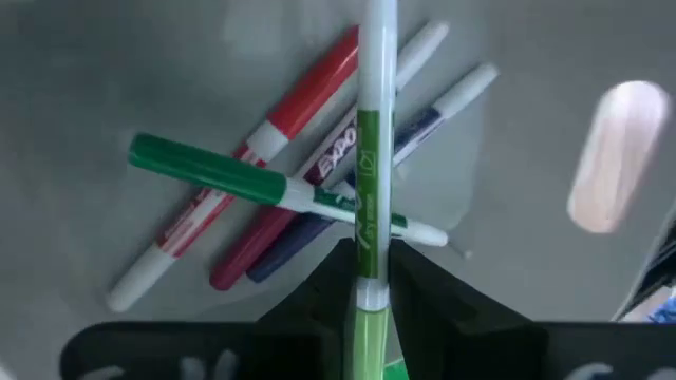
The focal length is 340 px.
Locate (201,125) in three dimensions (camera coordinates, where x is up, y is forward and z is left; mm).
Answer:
(24, 122, 50)

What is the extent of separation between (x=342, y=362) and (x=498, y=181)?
0.158 m

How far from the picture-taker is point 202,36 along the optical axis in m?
0.111

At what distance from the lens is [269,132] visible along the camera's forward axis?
12.9 centimetres

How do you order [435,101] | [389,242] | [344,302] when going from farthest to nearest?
[435,101]
[389,242]
[344,302]

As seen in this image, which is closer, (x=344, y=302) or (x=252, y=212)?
(x=344, y=302)

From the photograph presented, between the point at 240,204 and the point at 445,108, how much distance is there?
0.099 m

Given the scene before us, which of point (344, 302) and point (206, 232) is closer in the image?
point (344, 302)

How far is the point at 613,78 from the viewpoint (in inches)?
7.67

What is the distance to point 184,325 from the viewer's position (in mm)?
36

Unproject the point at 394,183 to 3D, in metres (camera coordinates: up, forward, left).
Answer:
(0.004, 0.164, -0.026)

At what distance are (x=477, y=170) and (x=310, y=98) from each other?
103mm

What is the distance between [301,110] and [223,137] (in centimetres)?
3.1

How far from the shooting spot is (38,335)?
133mm

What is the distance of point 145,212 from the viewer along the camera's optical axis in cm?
12.9

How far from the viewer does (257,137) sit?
0.129 meters

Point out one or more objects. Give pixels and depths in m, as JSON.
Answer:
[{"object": "green-and-white marker", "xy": [367, 158], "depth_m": 0.093}, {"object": "red marker", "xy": [307, 89], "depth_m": 0.127}]

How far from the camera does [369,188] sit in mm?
94
